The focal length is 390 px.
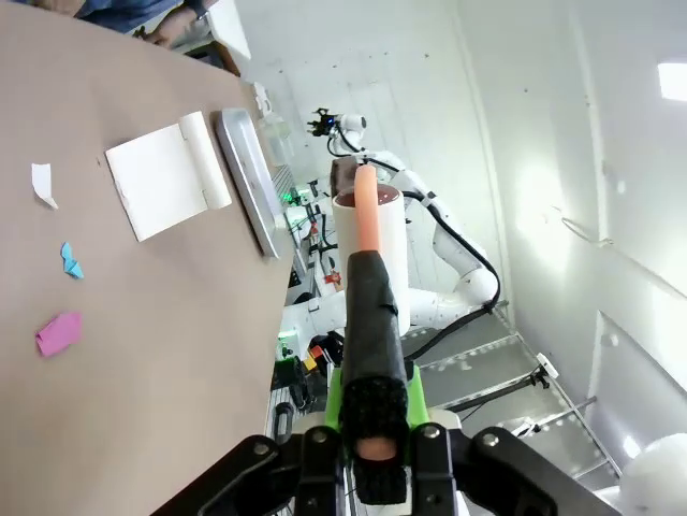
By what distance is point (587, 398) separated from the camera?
2.769 m

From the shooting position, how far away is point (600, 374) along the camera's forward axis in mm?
2544

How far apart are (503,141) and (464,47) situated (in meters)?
1.056

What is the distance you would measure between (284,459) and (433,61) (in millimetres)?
4009

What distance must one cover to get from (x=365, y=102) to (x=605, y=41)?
2.344 metres

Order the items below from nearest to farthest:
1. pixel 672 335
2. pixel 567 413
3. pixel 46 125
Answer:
pixel 46 125 < pixel 672 335 < pixel 567 413

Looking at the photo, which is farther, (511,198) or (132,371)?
(511,198)

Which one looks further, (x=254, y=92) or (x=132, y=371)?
(x=254, y=92)

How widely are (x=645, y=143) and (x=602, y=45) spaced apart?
62.6cm

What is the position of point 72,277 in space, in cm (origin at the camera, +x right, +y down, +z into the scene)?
(-21.0, 1.1, 25.3)

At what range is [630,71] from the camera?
1.513 metres

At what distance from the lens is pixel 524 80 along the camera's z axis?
104.42 inches

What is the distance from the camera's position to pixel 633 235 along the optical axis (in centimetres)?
191.6

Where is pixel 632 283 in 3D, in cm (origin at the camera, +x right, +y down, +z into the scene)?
(185.3, 12.4, 200.8)

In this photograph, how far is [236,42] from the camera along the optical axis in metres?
1.216

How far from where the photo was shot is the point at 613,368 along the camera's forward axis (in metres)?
2.351

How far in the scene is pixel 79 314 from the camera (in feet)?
0.820

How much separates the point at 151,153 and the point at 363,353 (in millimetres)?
347

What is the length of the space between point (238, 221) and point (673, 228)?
2.141 m

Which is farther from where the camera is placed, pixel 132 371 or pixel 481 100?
pixel 481 100

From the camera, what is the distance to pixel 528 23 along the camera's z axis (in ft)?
7.469

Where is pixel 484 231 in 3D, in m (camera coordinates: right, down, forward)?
(1.540, -0.349, 4.042)

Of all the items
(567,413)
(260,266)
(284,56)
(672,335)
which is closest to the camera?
(260,266)
